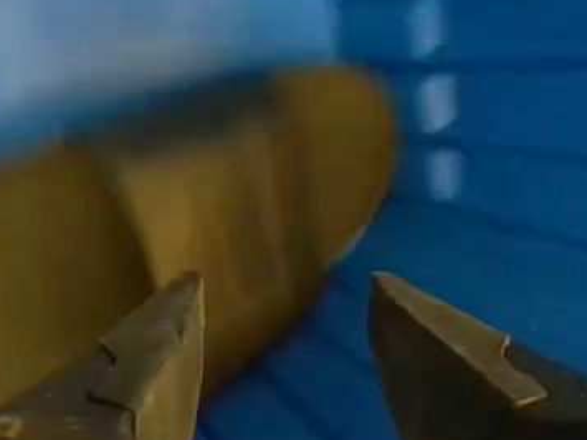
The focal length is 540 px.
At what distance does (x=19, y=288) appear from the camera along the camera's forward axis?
0.171 metres

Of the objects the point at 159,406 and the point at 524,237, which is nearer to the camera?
the point at 159,406

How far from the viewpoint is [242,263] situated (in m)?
0.200

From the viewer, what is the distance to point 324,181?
0.739ft

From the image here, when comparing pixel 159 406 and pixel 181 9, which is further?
pixel 181 9

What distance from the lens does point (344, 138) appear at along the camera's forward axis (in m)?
0.229

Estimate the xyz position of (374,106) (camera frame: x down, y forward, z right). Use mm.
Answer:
(-49, 236, 35)

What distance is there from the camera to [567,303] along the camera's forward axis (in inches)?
7.22

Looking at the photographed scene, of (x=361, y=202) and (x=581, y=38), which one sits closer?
(x=581, y=38)

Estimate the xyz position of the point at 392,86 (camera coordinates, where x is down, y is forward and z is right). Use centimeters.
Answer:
(-5.7, 23.2, 4.2)

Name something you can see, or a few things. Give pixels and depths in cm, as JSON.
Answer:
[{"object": "black rubber slide sandal", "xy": [19, 263], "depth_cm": 17.1}]

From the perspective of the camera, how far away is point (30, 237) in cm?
17.1

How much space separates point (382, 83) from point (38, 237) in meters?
0.153

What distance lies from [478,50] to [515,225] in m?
0.065

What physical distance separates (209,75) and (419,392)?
0.168 meters

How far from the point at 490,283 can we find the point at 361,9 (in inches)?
4.83

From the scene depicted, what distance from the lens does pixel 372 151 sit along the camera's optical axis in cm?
24.1

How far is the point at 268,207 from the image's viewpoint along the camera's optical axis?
0.205 meters
